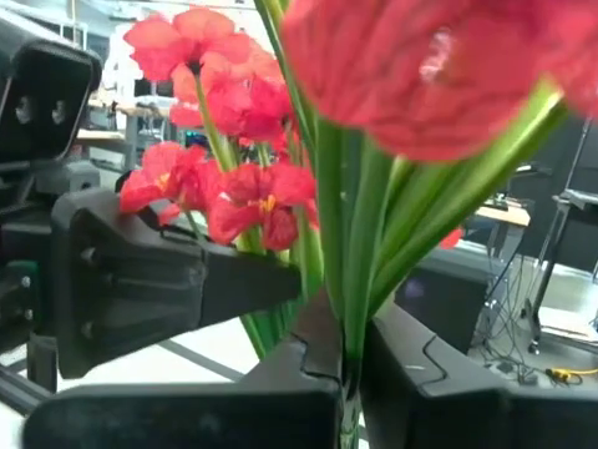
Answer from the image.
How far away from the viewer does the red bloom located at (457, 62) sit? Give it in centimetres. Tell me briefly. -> About 6.2 cm.
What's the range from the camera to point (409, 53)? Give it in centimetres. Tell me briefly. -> Depth: 6.2 cm.
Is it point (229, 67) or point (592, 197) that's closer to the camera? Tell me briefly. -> Point (229, 67).
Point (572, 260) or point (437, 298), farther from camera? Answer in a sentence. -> It would be point (572, 260).
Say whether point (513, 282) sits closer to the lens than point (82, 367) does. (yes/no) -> No
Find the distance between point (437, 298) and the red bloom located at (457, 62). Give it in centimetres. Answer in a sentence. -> That's roughly 226.8 cm.
